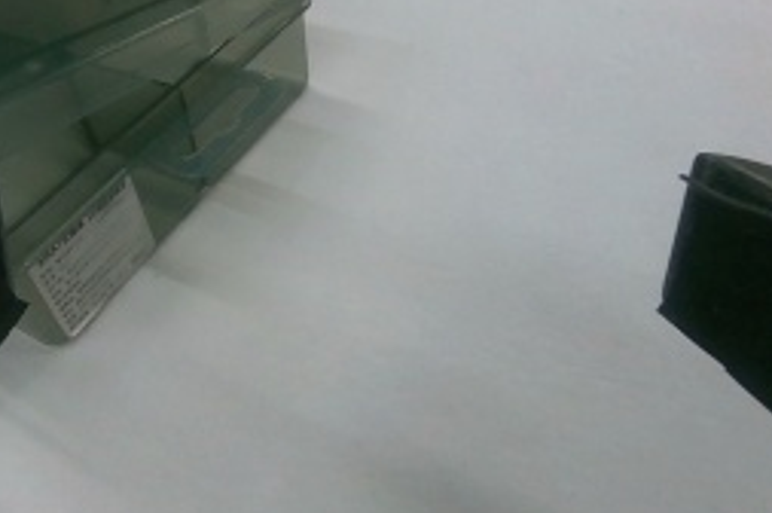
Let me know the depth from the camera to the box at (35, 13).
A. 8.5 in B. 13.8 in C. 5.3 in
A
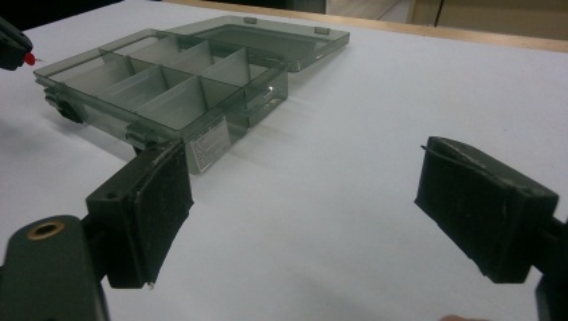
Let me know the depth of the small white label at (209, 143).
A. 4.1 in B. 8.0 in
B
